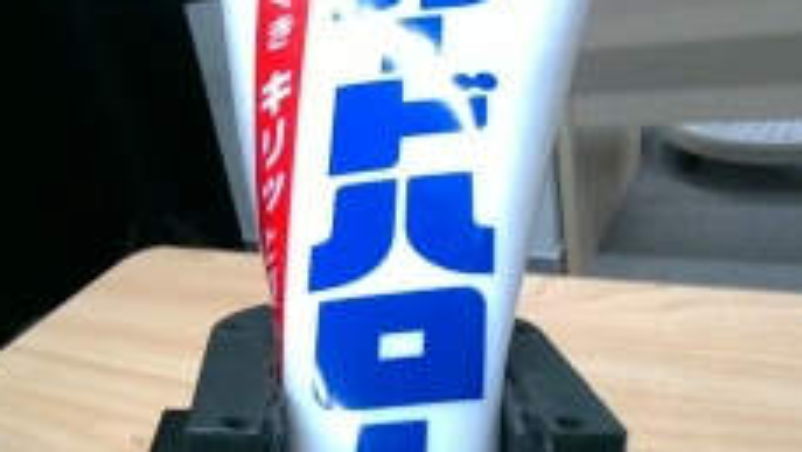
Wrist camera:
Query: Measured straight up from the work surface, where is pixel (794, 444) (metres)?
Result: 0.000m
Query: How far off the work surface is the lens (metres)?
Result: 0.215m
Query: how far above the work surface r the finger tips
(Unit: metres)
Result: 0.150m
